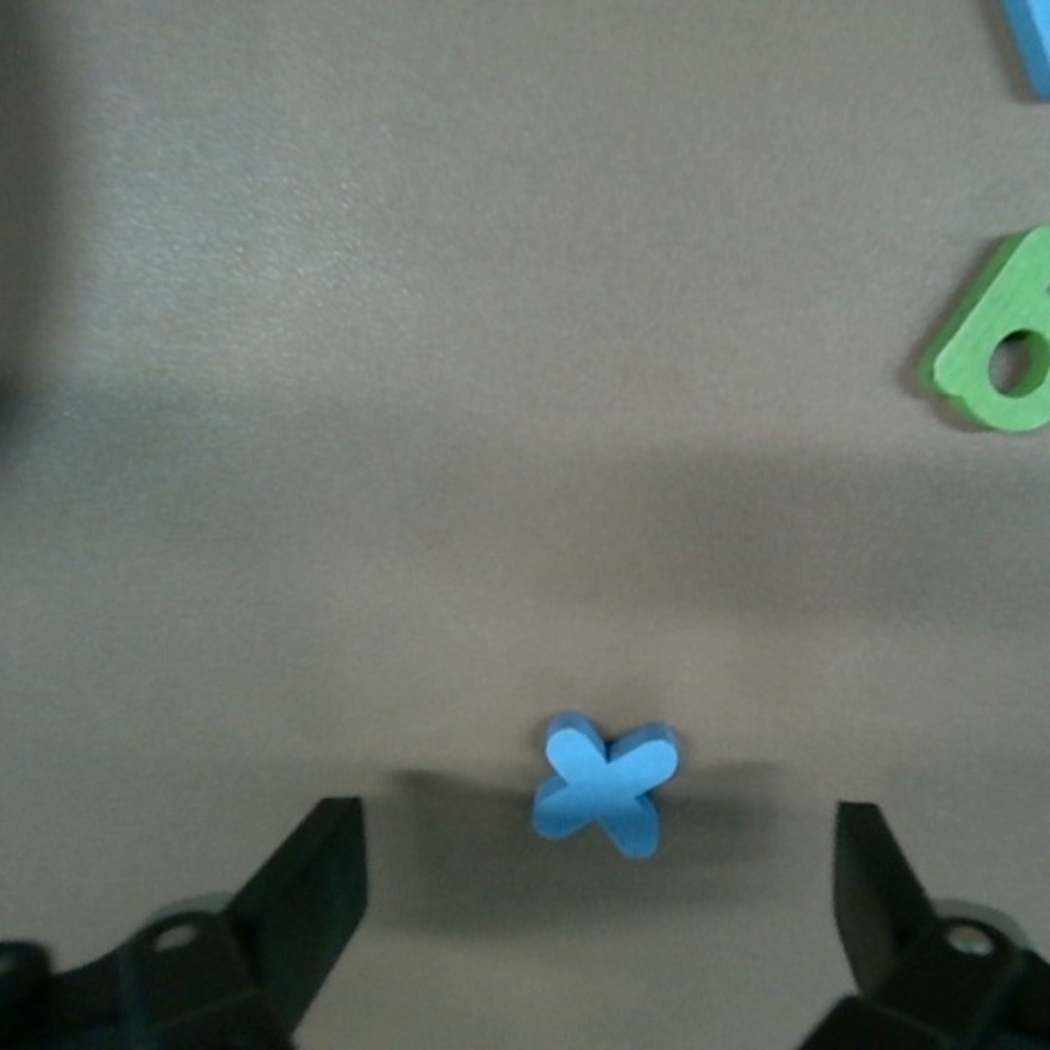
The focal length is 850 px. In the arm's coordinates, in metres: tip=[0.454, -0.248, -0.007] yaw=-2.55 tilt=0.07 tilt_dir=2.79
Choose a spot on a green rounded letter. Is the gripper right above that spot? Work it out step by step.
Green rounded letter: pixel (1011, 340)
Going straight down, the gripper lands at: (599, 849)
Gap right in the picture ≈ 0.076 m
Gap up in the picture ≈ 0.096 m
Picture right, in the arm's axes = (cos(yaw), sin(yaw)) = (cos(-2.55), sin(-2.55)) = (-0.830, -0.558)
Picture up, in the arm's axes = (-sin(yaw), cos(yaw)) = (0.558, -0.830)
Move = gap right * picture right + gap up * picture up = 0.076 * (-0.830, -0.558) + 0.096 * (0.558, -0.830) = (-0.010, -0.122) m
New position = tip + move = (0.454, -0.248) + (-0.010, -0.122) = (0.444, -0.370) m
Distance to move = sqrt((-0.010)^2 + (-0.122)^2) = 0.122 m
Lined up (within 0.02 m)? 0.122 >= 0.02, so no
